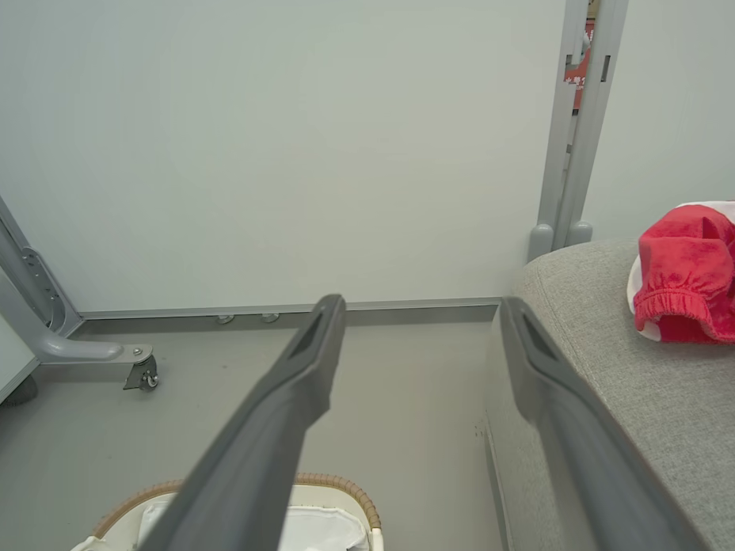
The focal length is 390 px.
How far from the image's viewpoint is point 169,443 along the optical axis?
672 mm

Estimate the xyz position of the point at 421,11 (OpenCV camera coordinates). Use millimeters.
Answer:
(74, -362, 519)

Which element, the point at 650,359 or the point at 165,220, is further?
the point at 165,220

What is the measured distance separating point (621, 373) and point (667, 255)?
0.291ft

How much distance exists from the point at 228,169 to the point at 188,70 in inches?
5.99

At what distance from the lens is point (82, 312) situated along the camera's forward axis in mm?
876

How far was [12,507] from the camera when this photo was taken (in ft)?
2.007

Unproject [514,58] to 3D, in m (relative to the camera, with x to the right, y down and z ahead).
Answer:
(0.212, -0.315, 0.538)

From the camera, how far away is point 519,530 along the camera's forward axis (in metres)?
0.332

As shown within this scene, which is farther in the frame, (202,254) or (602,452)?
(202,254)

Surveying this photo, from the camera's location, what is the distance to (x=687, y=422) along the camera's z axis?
21.4 cm

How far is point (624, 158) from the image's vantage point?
0.593 meters

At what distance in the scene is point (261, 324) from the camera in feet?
2.956

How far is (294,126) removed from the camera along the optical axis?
622 millimetres

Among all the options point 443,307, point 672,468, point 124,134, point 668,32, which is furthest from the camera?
point 443,307

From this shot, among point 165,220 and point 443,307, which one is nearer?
point 165,220

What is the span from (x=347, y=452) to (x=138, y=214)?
55.4 centimetres

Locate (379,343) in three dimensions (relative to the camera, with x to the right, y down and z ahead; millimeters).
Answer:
(27, 139, 798)

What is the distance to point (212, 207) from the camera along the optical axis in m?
0.712

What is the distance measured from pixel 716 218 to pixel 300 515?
1.607 ft

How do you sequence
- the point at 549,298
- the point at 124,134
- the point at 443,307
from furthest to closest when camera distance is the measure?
the point at 443,307
the point at 124,134
the point at 549,298

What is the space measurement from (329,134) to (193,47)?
222mm

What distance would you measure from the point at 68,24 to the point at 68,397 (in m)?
0.650
